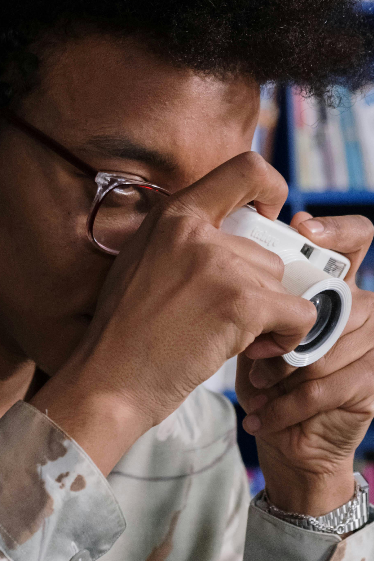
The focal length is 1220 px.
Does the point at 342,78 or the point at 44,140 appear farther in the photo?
the point at 342,78

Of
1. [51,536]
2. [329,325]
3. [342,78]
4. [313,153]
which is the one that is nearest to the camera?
[51,536]

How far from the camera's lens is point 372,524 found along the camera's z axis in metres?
1.02

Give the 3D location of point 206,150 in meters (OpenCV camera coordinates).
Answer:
(0.02, -0.10, 0.97)

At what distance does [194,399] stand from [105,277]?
0.83 ft

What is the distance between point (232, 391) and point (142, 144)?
2.44 m

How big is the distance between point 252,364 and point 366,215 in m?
2.81

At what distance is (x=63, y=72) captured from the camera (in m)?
1.01

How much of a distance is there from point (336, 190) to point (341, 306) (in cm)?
231

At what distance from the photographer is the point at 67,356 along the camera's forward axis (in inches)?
39.8

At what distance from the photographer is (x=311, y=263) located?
0.89m

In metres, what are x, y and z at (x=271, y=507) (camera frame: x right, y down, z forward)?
(0.07, 0.19, 1.03)

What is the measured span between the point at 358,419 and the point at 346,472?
0.17 ft

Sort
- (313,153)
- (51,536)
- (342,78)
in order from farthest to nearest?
1. (313,153)
2. (342,78)
3. (51,536)

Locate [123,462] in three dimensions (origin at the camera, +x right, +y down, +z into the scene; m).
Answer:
(-0.06, 0.17, 1.11)

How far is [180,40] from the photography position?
97cm

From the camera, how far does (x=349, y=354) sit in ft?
3.15

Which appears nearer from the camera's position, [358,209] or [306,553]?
[306,553]

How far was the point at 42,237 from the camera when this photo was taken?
3.26 ft

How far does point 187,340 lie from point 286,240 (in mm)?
133

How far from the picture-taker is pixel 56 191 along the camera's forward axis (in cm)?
99

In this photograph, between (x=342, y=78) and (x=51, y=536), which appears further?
(x=342, y=78)

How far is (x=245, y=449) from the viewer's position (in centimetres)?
313
